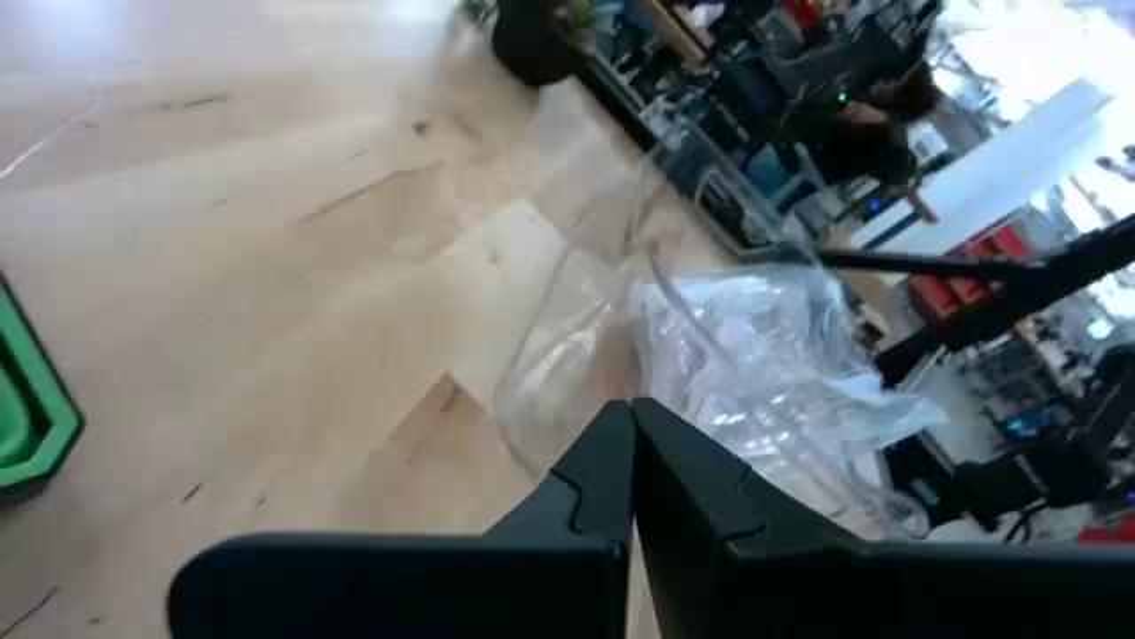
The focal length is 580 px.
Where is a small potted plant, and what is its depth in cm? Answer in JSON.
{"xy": [545, 27], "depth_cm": 50.1}
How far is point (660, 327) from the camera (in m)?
0.359
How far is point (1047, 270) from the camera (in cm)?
62.9
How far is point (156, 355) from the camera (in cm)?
17.9
